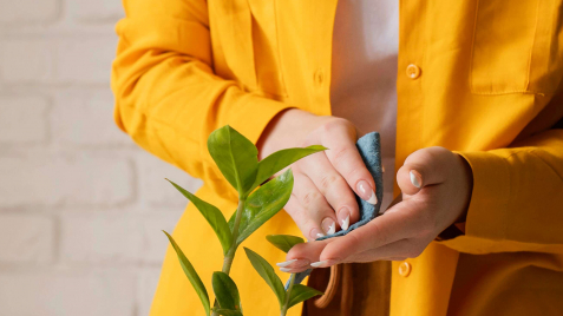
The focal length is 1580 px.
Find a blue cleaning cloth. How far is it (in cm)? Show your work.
Location: (365, 208)
Endpoints: (287, 289), (379, 133)
Size in pixels = sqrt((379 - 287)**2 + (289 - 133)**2) = 181 px
Physical size ~ 14.1 cm
Distance = focal length * physical size / size in pixels = 1580 * 14.1 / 181 = 123.1 cm
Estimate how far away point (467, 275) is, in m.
1.424
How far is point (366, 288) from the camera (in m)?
1.457
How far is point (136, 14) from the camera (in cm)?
155.0
